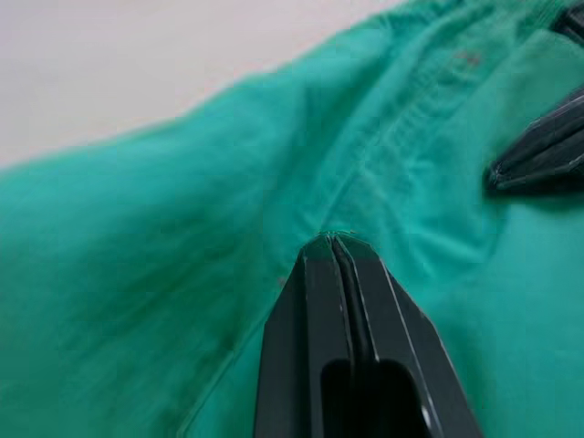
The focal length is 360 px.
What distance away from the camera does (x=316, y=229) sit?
0.103m

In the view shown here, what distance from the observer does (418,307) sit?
0.213 feet

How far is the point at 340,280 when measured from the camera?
0.071m

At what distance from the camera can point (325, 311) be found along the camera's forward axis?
0.063m

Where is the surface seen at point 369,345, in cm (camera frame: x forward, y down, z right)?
(5.8, 2.1, 1.3)

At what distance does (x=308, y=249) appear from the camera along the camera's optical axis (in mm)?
79

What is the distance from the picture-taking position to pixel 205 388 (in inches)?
3.13

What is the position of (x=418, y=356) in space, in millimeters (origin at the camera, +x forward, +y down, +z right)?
(58, 22, 20)

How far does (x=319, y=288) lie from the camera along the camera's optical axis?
0.067 meters

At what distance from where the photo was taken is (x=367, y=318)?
2.43 inches

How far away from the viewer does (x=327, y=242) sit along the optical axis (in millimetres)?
83
